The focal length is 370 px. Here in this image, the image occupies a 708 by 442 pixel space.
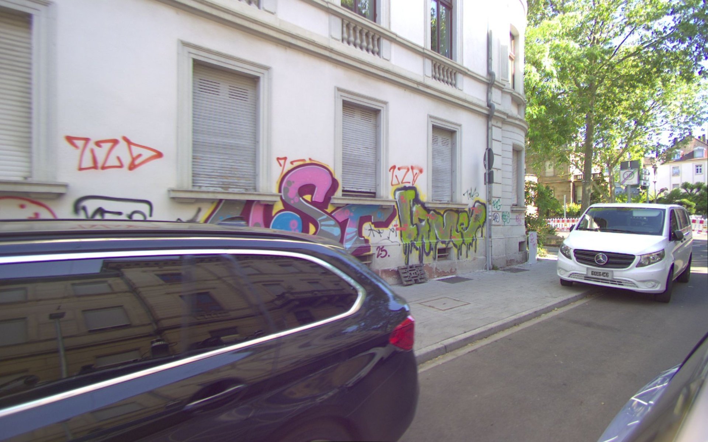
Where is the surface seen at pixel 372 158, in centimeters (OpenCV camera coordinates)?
(49, -118, 770)

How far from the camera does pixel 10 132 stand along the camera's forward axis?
410 cm

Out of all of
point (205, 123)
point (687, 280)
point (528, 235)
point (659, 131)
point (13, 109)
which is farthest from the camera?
point (659, 131)

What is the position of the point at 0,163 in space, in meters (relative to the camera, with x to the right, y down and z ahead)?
(-3.87, -0.57, 4.05)

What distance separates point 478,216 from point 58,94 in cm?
913

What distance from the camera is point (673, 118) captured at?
3390 cm

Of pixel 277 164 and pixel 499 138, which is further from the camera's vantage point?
pixel 499 138

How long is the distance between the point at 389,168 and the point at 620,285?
4.89 metres

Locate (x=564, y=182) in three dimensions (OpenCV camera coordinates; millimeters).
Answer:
(31130, -4704, 52924)

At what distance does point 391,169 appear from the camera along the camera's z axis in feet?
25.7

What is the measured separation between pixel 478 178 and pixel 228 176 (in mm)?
7004

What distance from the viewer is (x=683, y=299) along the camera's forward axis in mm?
6938

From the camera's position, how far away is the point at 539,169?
147ft

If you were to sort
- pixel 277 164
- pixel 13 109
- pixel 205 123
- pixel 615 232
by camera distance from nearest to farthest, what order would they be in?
pixel 13 109 → pixel 205 123 → pixel 277 164 → pixel 615 232

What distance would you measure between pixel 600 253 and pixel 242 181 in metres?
6.85

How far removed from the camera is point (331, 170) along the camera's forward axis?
6.82 meters

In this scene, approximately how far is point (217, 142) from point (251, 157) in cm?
57

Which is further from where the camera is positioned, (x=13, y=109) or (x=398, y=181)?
(x=398, y=181)

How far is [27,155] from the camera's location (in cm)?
418

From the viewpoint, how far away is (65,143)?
4315mm

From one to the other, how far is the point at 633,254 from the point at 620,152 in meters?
47.1

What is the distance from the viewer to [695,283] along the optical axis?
335 inches

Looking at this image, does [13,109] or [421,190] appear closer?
[13,109]
